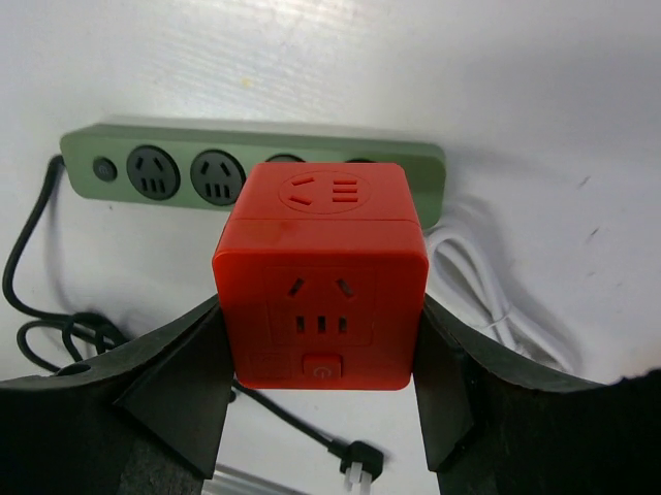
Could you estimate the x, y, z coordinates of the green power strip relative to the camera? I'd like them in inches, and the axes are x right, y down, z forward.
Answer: -4.7, -2.0, 10.0
